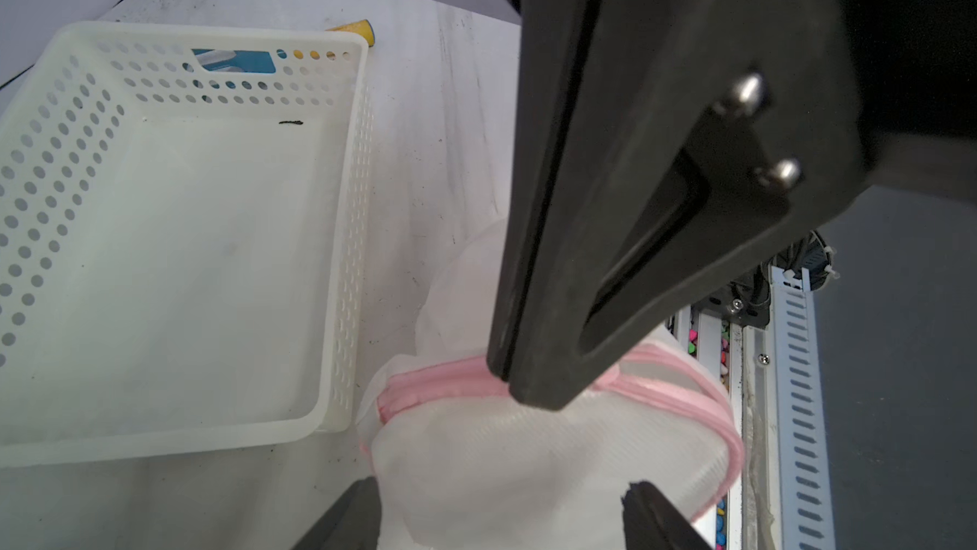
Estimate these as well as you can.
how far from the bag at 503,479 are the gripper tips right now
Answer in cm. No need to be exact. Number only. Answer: 3
